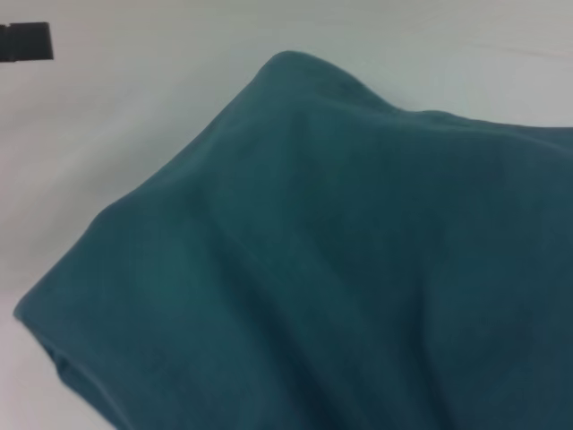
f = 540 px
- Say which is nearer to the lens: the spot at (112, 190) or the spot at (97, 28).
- The spot at (112, 190)
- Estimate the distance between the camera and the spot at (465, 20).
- 39.8 centimeters
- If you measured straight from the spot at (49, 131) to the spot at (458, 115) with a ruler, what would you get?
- 30.9 centimeters
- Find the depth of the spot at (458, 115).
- 33.1 centimeters
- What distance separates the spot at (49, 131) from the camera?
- 43.2 centimeters
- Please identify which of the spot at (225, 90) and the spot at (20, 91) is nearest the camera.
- The spot at (225, 90)
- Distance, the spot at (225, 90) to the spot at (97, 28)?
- 21.6 centimeters
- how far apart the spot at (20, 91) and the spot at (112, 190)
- 20.5 centimeters
